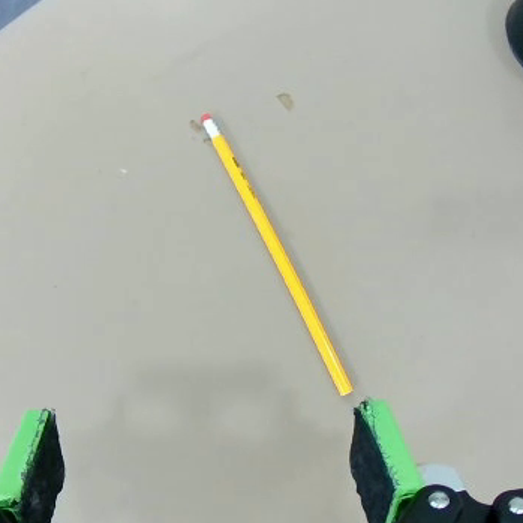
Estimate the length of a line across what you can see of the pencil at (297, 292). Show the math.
Real size ≈ 18.5 cm
Edge pixels: (207, 114), (349, 394)
Size in pixels = √((349 - 207)² + (394 - 114)²) = 314 px
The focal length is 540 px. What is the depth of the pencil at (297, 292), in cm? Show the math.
Depth = focal length × real size / size in pixels = 540 × 18.5 / 314 = 31.8 cm
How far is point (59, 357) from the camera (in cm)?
33.4
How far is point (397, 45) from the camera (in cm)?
31.0
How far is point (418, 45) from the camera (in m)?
0.307
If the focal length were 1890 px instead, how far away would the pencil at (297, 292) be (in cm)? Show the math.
Depth = focal length × real size / size in pixels = 1890 × 18.5 / 314 = 111.4 cm
